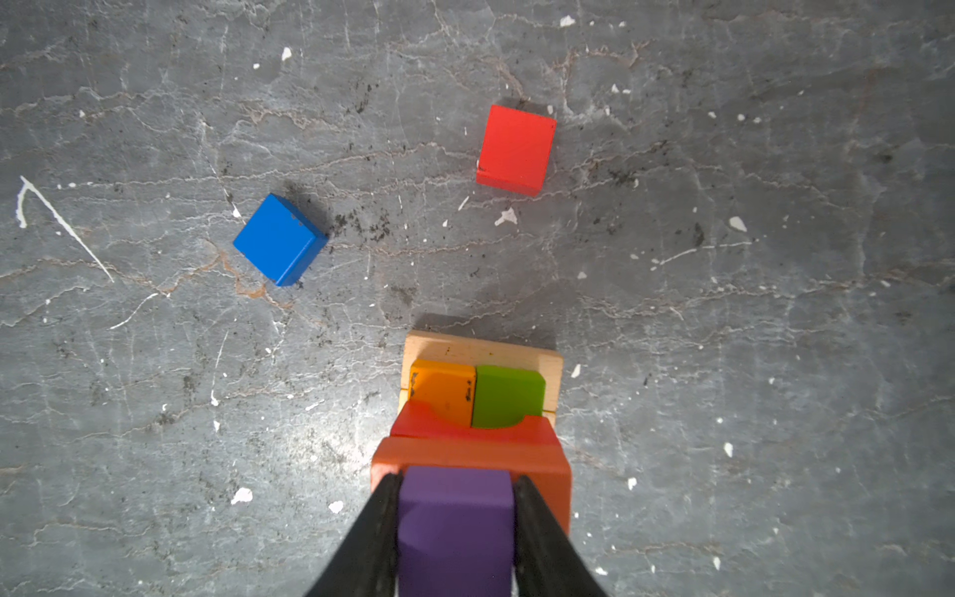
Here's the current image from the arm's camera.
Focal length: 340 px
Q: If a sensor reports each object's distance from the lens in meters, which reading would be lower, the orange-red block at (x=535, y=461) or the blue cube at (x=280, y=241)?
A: The orange-red block.
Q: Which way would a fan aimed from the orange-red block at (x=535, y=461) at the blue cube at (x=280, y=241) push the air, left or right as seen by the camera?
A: Left.
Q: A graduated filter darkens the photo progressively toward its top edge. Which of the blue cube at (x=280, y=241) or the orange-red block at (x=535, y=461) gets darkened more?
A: The blue cube.
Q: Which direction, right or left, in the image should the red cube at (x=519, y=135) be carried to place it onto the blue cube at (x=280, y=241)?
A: Left.
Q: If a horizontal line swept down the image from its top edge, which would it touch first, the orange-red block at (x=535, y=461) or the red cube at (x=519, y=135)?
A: The red cube.
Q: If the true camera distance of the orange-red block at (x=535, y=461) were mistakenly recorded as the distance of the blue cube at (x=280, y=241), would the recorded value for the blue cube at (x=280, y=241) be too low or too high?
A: Too low.
